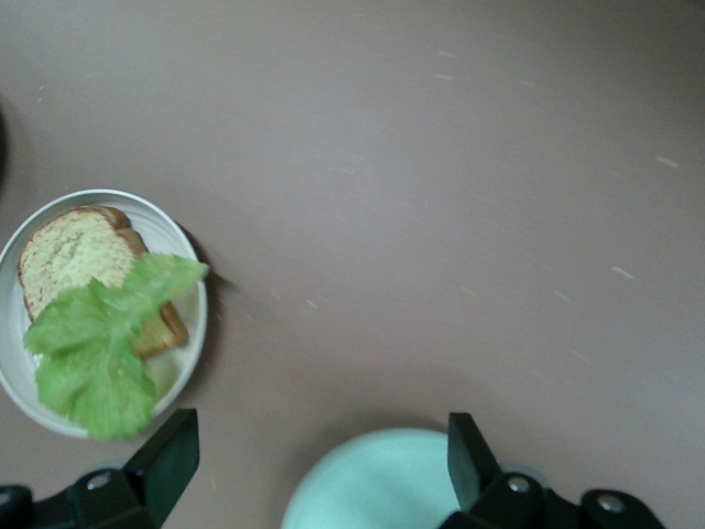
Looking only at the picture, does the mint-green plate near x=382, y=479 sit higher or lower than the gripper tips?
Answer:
Lower.
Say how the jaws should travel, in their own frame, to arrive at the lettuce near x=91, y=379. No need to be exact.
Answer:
Left: 184 millimeters; down: 42 millimeters; forward: 149 millimeters.
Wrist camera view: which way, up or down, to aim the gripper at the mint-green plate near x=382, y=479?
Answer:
Down.
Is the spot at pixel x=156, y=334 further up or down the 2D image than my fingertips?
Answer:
Up.
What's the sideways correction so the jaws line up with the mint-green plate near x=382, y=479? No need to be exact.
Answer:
Right: 32 millimeters.
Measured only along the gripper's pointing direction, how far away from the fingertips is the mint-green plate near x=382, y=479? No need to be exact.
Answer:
Approximately 138 millimeters.
